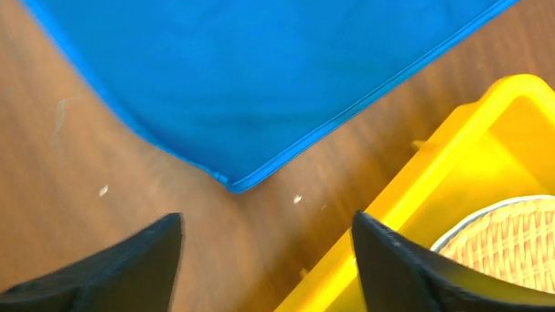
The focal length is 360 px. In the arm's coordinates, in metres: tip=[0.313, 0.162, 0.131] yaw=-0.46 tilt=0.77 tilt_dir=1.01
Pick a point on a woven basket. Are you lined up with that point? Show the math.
Woven basket: pixel (509, 244)
Going straight down, the gripper lands at: (252, 183)
Error right in the picture ≈ 0.175 m
Error up in the picture ≈ -0.040 m
Picture right, in the arm's axes = (cos(yaw), sin(yaw)) = (cos(-0.46), sin(-0.46)) = (0.896, -0.444)
Picture up, in the arm's axes = (-sin(yaw), cos(yaw)) = (0.444, 0.896)
Move = error right × picture right + error up × picture up = 0.175 × (0.896, -0.444) + (-0.040) × (0.444, 0.896) = (0.139, -0.114) m
Goal = tip + move = (0.313, 0.162) + (0.139, -0.114) = (0.452, 0.048) m
Length of the move = √(0.139² + (-0.114)²) = 0.180 m
Lined up (within 0.02 m)? 0.180 ≥ 0.02, so no
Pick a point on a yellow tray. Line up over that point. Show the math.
Yellow tray: pixel (427, 189)
Going straight down, the gripper lands at: (252, 183)
Error right in the picture ≈ 0.099 m
Error up in the picture ≈ 0.002 m
Picture right, in the arm's axes = (cos(yaw), sin(yaw)) = (cos(-0.46), sin(-0.46)) = (0.896, -0.444)
Picture up, in the arm's axes = (-sin(yaw), cos(yaw)) = (0.444, 0.896)
Move = error right × picture right + error up × picture up = 0.099 × (0.896, -0.444) + 0.002 × (0.444, 0.896) = (0.090, -0.042) m
Goal = tip + move = (0.313, 0.162) + (0.090, -0.042) = (0.403, 0.120) m
Length of the move = √(0.090² + (-0.042)²) = 0.099 m
Lined up already (within 0.02 m)? 0.099 ≥ 0.02, so no
